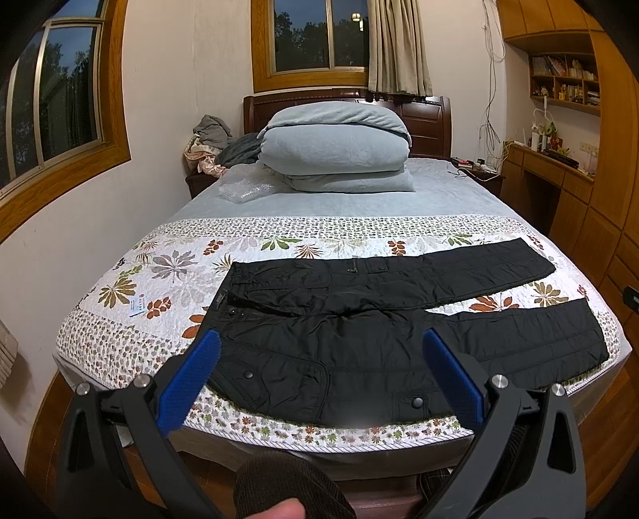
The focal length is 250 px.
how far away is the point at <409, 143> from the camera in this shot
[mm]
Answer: 1118 millimeters.
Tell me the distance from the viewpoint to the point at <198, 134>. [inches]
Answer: 80.2 inches.
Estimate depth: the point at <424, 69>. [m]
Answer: 1.562 meters.
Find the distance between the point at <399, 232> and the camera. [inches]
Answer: 32.7 inches.
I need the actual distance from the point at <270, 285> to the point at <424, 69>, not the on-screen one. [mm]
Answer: 2354 millimeters.
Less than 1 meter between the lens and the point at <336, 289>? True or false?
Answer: True.
